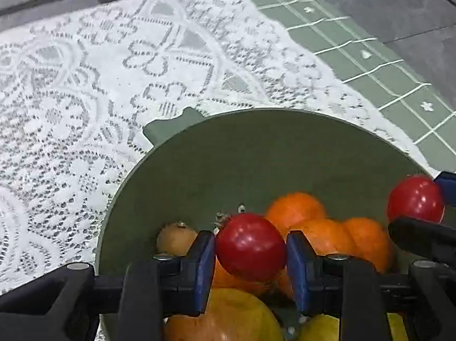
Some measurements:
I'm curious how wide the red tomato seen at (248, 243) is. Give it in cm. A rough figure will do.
3

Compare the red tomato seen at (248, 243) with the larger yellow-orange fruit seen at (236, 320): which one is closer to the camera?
red tomato

